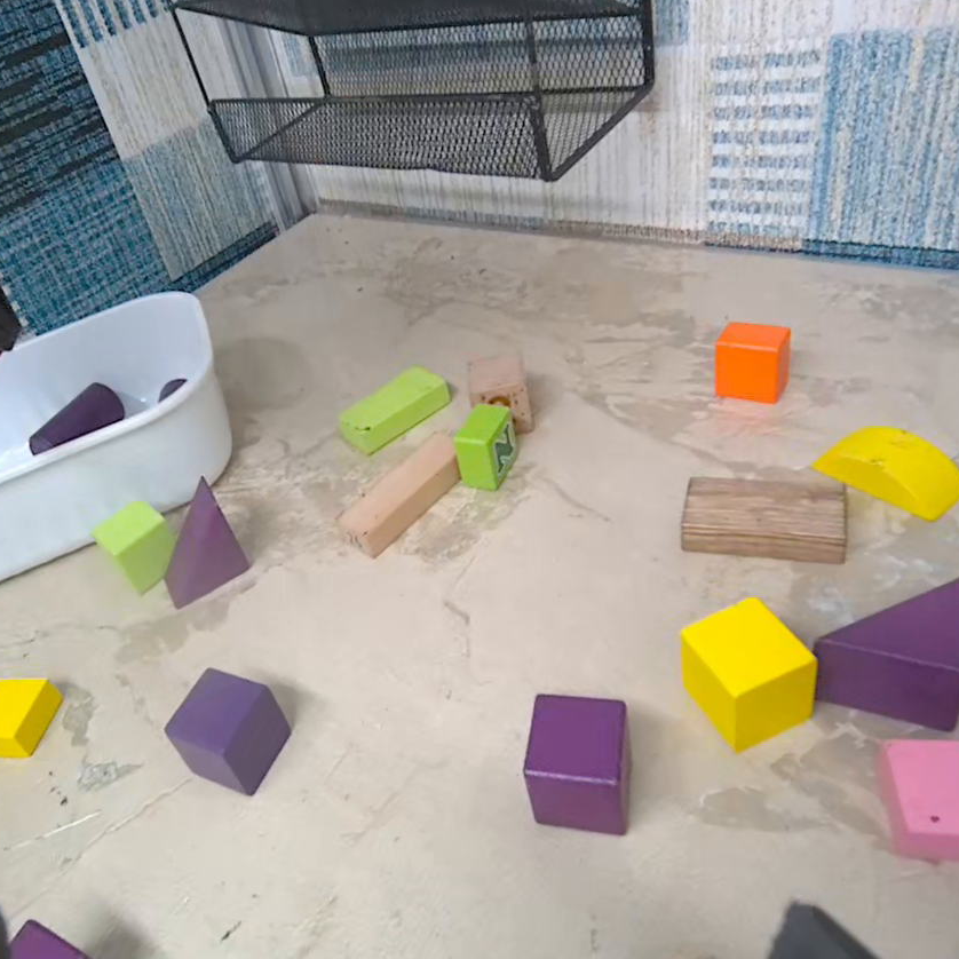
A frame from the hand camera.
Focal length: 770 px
[request] A person faces the camera. To push the yellow wooden cube located at [745, 664] toward the purple cube located at [578, 731], which way should they slide it, their right or left?
[reply] Right.
[request] Which side edge of the image is the purple cube located at [578, 731] not nearer to than the yellow wooden cube located at [745, 664], right or left?
[reply] Right.
